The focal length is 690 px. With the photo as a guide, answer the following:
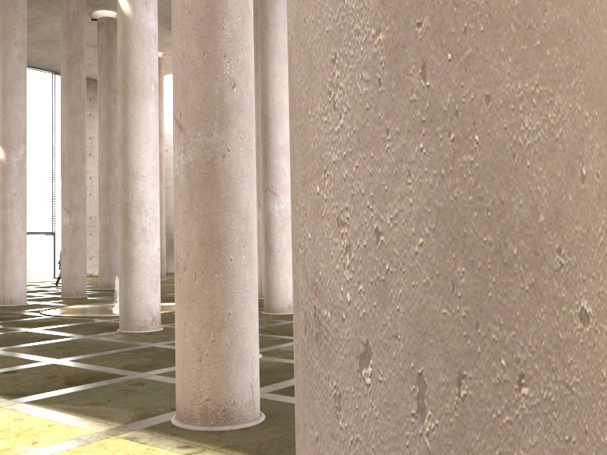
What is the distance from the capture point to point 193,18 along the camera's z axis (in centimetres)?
631

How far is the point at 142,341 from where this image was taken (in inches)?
464

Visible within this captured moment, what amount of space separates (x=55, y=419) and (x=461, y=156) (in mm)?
6217

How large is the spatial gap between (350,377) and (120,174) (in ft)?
40.6

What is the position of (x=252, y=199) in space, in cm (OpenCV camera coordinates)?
(-49, -27, 650)

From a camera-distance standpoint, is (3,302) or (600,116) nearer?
(600,116)

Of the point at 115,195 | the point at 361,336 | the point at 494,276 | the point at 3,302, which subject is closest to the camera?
the point at 494,276

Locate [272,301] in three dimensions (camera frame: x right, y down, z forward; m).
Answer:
(-0.72, 1.69, 15.96)

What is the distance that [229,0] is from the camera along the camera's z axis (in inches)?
250

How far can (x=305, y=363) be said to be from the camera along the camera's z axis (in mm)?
1605

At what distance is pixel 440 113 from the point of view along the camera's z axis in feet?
4.51

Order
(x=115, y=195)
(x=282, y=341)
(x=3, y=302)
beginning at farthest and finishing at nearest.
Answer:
(x=115, y=195) > (x=3, y=302) > (x=282, y=341)

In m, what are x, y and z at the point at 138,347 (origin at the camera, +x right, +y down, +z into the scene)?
(-2.68, 1.94, 11.17)

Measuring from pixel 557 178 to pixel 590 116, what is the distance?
0.53 feet

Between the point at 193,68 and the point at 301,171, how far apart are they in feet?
16.3

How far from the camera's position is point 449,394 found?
1.37 meters

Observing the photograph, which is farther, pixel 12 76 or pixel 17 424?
pixel 12 76

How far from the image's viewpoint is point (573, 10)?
1.41 meters

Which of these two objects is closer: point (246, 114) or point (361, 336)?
point (361, 336)

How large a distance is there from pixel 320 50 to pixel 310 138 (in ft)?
0.65

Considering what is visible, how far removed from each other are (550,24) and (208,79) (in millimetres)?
5166

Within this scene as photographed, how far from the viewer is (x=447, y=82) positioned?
1.37 metres

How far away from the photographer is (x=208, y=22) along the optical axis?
6.29 m
